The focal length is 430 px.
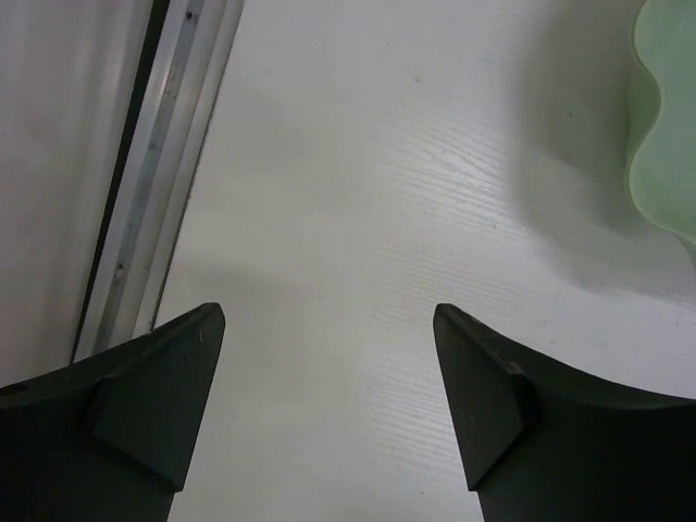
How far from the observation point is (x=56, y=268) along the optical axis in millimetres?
236

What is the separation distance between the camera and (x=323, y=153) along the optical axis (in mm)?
240

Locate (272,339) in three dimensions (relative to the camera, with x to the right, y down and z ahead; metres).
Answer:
(-0.041, 0.044, 0.255)

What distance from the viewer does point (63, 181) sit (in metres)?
0.229

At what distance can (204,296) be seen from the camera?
24.6cm

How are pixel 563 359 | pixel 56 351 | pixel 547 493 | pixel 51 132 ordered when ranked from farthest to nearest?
pixel 563 359 → pixel 56 351 → pixel 51 132 → pixel 547 493

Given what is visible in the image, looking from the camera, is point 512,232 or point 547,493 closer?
point 547,493

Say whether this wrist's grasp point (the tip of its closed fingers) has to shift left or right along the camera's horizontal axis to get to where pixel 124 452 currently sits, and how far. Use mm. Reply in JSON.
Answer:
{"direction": "left", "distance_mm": 39}

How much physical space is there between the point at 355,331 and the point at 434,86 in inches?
5.93

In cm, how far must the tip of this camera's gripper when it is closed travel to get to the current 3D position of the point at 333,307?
10.7

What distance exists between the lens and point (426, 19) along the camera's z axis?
9.24 inches

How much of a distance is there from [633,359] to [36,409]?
1.102 feet

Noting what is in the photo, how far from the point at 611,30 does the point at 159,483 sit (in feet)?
1.039

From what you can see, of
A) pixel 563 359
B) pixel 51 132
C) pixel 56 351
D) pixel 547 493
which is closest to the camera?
pixel 547 493

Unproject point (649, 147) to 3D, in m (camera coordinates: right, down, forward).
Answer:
(0.153, -0.059, 0.207)

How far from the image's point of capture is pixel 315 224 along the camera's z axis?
24.7 centimetres

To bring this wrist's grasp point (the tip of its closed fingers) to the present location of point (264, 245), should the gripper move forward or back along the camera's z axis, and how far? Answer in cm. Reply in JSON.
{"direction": "forward", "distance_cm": 9.6}

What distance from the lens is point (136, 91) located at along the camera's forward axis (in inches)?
9.05

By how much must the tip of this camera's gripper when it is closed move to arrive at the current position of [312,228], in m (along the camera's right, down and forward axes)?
(-0.011, -0.039, 0.097)

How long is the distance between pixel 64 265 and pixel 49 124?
0.251 feet

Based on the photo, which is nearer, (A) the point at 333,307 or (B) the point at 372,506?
(A) the point at 333,307

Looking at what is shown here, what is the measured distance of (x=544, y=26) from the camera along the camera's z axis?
0.798 ft

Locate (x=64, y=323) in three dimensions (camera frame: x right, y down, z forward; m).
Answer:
(-0.160, 0.033, 0.245)

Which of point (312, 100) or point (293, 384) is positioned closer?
point (312, 100)

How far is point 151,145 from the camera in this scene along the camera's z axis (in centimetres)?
23.5

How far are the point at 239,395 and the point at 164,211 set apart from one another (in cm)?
11.8

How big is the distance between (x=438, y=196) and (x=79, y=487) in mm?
223
